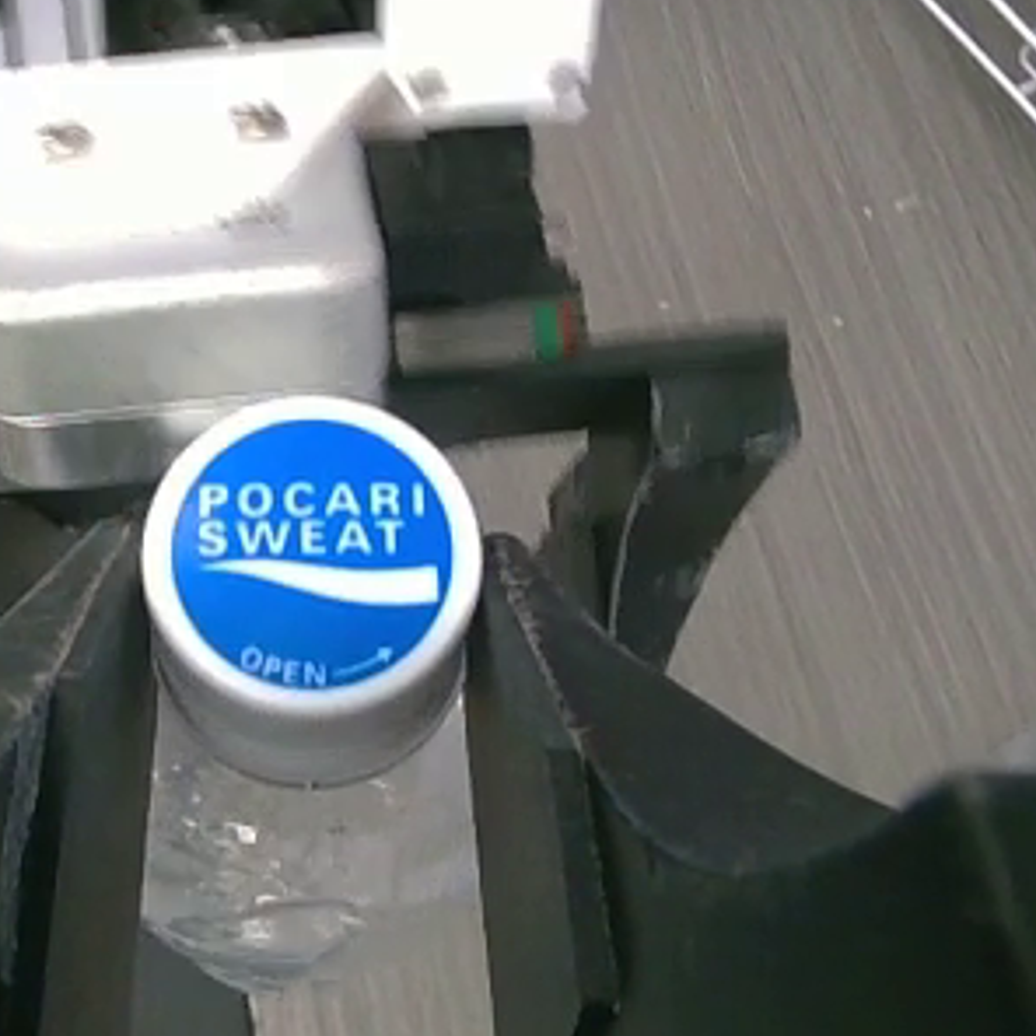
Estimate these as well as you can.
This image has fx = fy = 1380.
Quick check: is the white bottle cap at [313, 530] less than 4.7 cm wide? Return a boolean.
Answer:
true
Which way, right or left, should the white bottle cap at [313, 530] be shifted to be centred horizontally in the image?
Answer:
right
